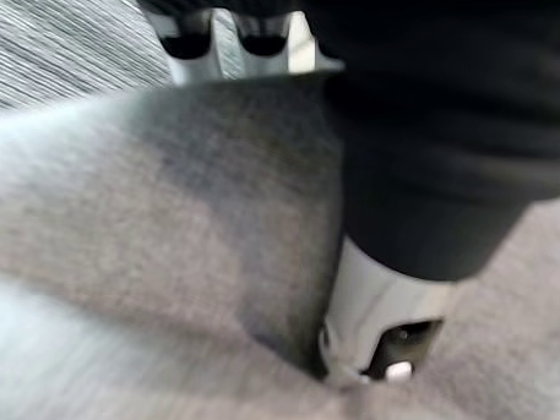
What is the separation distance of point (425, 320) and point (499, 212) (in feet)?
0.108

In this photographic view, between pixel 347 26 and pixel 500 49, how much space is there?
23 mm

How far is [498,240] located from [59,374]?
110 mm

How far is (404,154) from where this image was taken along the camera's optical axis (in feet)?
0.197

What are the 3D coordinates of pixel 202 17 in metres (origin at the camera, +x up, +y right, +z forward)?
(0.056, -0.022, 0.109)

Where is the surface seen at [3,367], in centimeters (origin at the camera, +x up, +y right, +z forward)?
(-4.0, -7.1, 10.1)

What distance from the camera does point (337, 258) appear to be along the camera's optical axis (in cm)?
9.9

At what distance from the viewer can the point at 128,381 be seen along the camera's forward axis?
0.099 metres

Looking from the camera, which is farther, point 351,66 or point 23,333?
point 23,333

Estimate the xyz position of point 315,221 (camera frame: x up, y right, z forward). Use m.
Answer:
(-0.003, 0.010, 0.099)

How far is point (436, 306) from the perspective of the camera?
0.080 meters

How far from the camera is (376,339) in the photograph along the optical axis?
0.287ft

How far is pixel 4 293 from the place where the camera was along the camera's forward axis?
10.8 centimetres

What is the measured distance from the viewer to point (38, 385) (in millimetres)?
100

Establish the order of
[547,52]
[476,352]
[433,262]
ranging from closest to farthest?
[547,52]
[433,262]
[476,352]

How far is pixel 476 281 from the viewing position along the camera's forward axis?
0.099 meters

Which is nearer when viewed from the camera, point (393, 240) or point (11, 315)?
point (393, 240)

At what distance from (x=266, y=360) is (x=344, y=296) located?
0.032 meters

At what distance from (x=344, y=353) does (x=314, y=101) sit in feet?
0.222

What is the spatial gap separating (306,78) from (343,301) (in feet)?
0.200

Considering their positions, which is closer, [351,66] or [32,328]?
[351,66]

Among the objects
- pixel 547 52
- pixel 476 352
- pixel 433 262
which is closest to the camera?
pixel 547 52

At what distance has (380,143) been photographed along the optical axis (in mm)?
62
